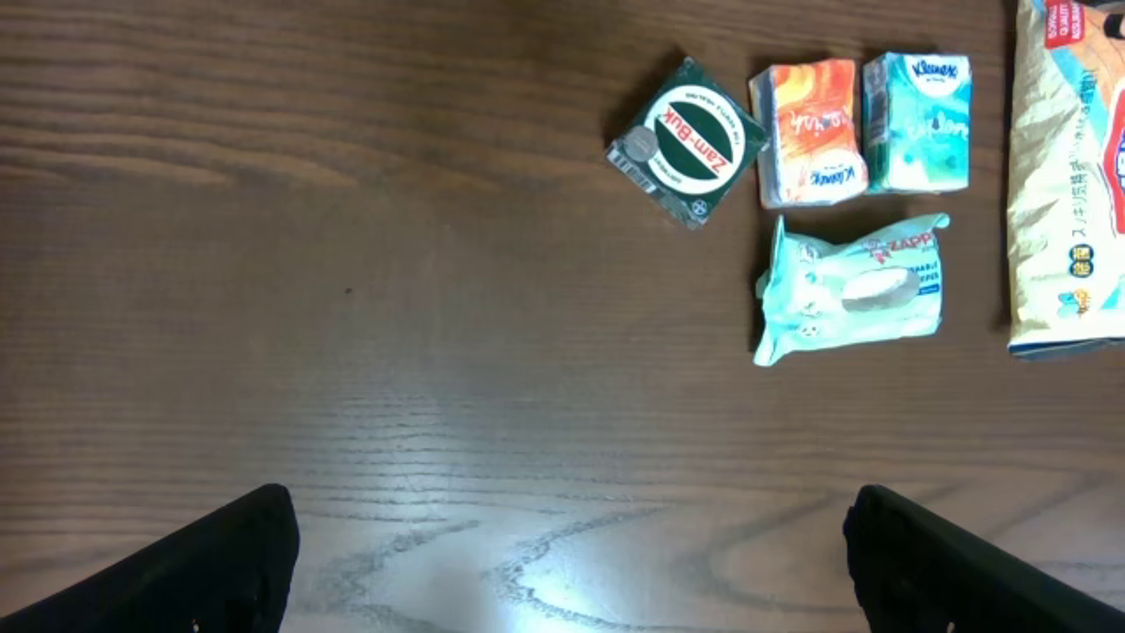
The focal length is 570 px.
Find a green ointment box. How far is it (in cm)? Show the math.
Pixel: (689, 146)
Endpoints: (648, 193), (732, 98)
Size in pixels = sqrt((732 - 648)^2 + (193 - 98)^2) = 127 px
True size: about 6.5 cm
Depth = focal length * true size / size in pixels = 570 * 6.5 / 127 = 29.2 cm
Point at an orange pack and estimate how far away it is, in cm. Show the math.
Pixel: (802, 95)
Endpoints: (801, 66), (816, 202)
Size in pixels = sqrt((816 - 801)^2 + (202 - 66)^2) = 137 px
True size: about 7.2 cm
Depth = focal length * true size / size in pixels = 570 * 7.2 / 137 = 30.0 cm
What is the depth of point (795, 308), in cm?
30.2
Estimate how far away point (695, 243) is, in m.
0.325
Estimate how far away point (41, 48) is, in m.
0.269
